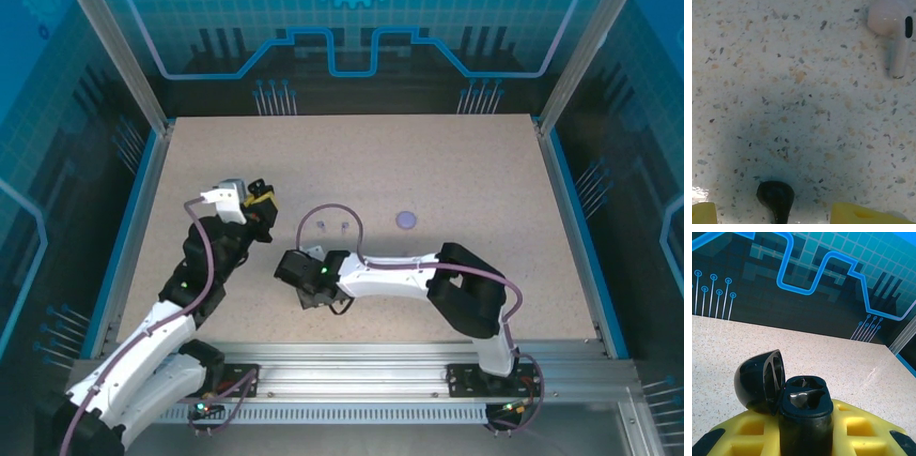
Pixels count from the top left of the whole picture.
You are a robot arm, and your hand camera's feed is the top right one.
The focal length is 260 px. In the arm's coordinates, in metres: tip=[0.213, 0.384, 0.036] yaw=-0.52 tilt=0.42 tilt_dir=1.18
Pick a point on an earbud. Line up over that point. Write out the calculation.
Earbud: pixel (776, 200)
Spot straight below the gripper: (775, 201)
Error right in the picture ~ 0.001 m
Error up in the picture ~ 0.000 m
Picture right, in the arm's axes = (cos(yaw), sin(yaw)) = (cos(-0.52), sin(-0.52)) = (0.868, -0.497)
Picture up, in the arm's axes = (-sin(yaw), cos(yaw)) = (0.497, 0.868)
Move = error right * picture right + error up * picture up = 0.001 * (0.868, -0.497) + 0.000 * (0.497, 0.868) = (0.001, 0.000) m
New position = tip + move = (0.213, 0.384) + (0.001, 0.000) = (0.214, 0.384) m
Length of the move = sqrt(0.001**2 + 0.000**2) = 0.001 m
Lined up before the move (within 0.02 m)? 0.001 < 0.02, so yes
